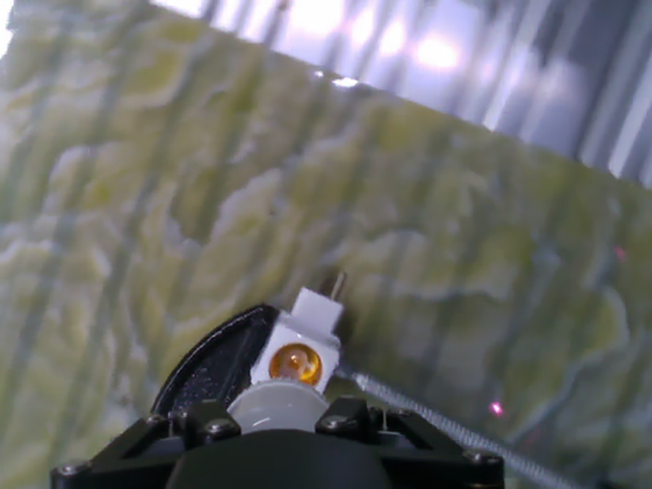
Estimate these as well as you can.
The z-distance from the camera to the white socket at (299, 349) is 34.1 cm.
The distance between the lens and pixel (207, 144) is 37.1 cm.
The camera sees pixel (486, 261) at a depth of 38.0 cm.
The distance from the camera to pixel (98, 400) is 37.7 cm.
